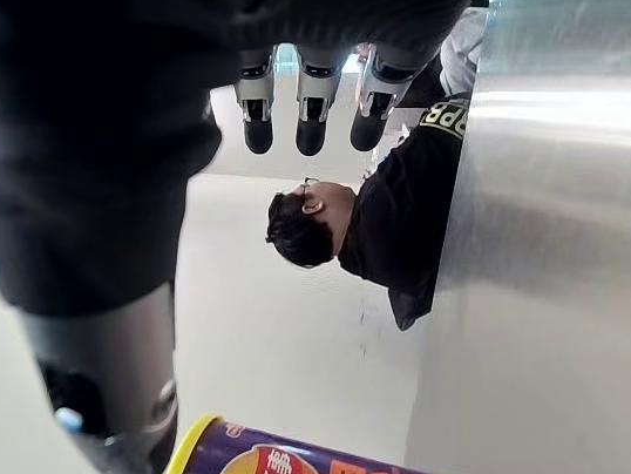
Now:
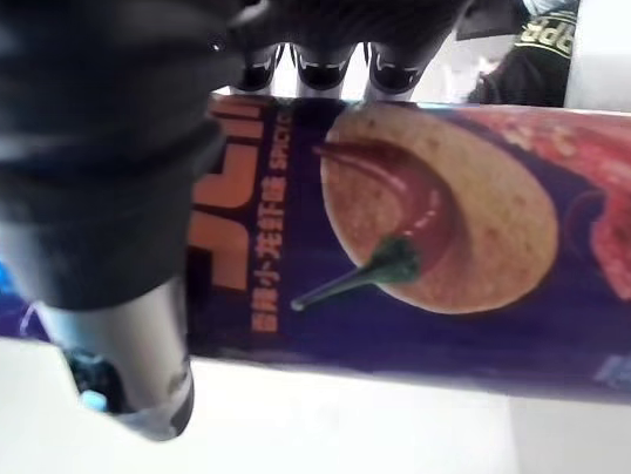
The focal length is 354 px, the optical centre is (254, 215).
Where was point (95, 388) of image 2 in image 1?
on the gripper
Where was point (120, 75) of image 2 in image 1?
on the gripper
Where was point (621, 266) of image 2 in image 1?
out of view
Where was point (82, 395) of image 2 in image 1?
on the gripper
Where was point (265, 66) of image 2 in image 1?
on the gripper
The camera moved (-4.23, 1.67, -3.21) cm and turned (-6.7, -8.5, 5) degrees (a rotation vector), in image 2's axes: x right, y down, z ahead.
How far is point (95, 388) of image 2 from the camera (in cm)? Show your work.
Match in image 1: it moves with the camera, so can't triangulate
Depth by eye ≈ 6.9 cm
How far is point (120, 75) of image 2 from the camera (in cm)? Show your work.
Match in image 1: it moves with the camera, so can't triangulate
Depth by eye ≈ 4.3 cm
